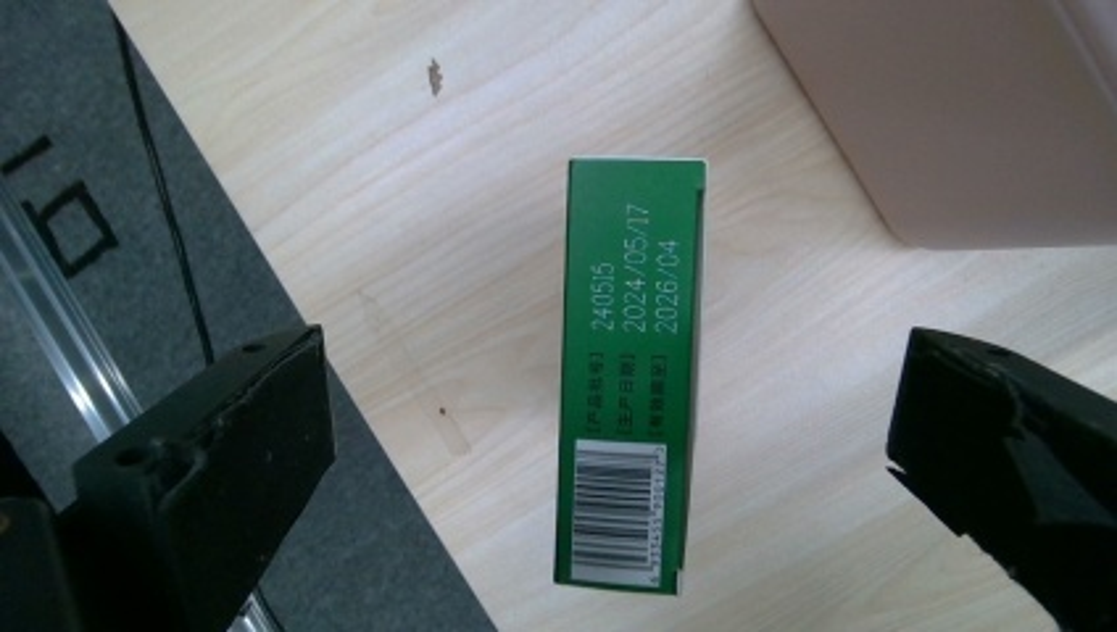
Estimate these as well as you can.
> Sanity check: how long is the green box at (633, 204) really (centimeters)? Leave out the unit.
9.1
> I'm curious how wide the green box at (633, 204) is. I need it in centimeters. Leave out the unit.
2.7
